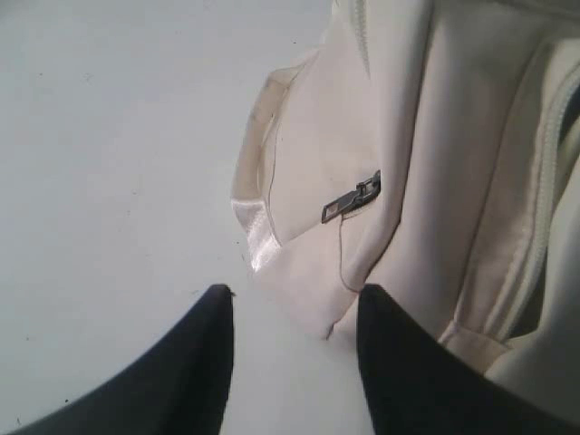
Q1. Depth to the point at x=343, y=227, please.
A1. Its depth is about 18.9 cm.

Q2. How far away does the point at x=399, y=68 sit from the point where this was shot?
A2. That's 12.9 cm.

Q3. Which has the larger distance to the camera, the point at x=203, y=153 or the point at x=362, y=283?
A3. I think the point at x=203, y=153.

Q4. I'd like to know the distance between the point at x=203, y=153 and the point at x=579, y=306.
A4. It comes to 26.0 cm.

Q5. The point at x=231, y=310 is how far from the camera?
A5. It's about 11.3 cm away.

Q6. Tell me the distance from the viewpoint to the point at x=579, y=306.
A6. It's 12.0 cm away.

Q7. Can you tell if the point at x=434, y=44 is more than 28 cm away from the camera? Answer yes or no.
A7. no

